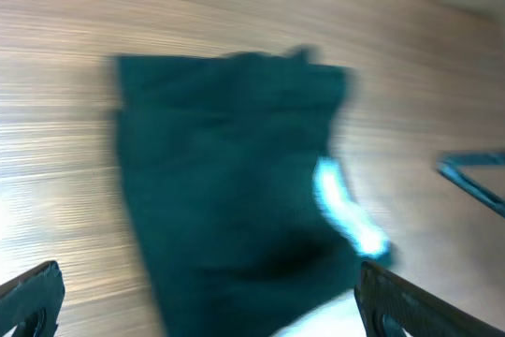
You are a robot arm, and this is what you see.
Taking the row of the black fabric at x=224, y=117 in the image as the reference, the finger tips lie below it.
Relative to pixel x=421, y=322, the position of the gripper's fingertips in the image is higher.
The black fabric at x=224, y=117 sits 9.6 in from the gripper's fingertips.
